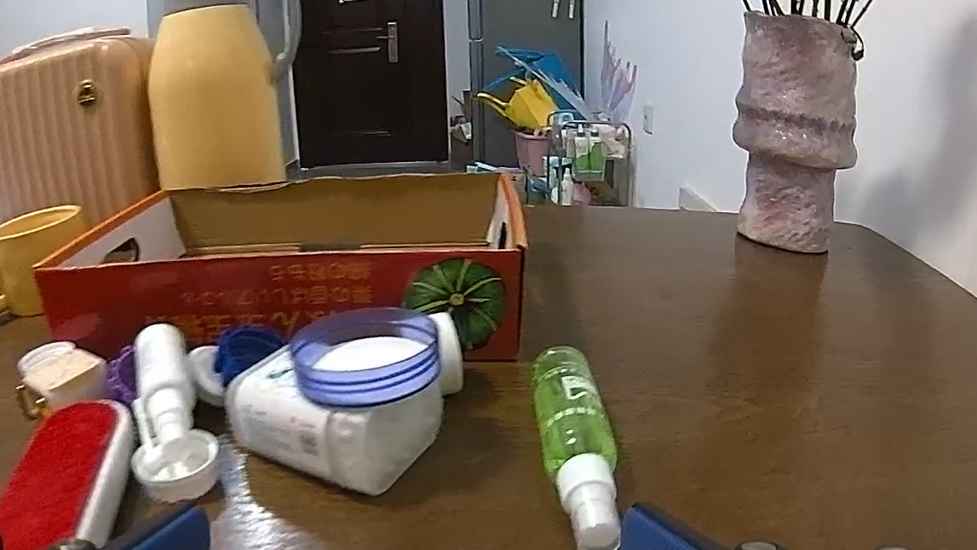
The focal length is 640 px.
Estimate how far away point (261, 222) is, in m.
0.583
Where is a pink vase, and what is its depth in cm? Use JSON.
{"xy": [796, 101], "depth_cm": 48.9}
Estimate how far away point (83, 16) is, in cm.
237.0
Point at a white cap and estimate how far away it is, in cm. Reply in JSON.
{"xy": [588, 478], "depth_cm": 24.2}
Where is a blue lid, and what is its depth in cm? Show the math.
Location: (341, 386)
Edges: (295, 371), (437, 344)
Size in the image = sqrt((437 - 295)^2 + (371 - 344)^2) = 145 px
Physical size: about 6.0 cm
Depth = focal length * physical size / size in the image = 640 * 6.0 / 145 = 26.5 cm
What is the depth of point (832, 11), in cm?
44.5
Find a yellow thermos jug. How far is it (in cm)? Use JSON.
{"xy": [214, 70], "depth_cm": 56.3}
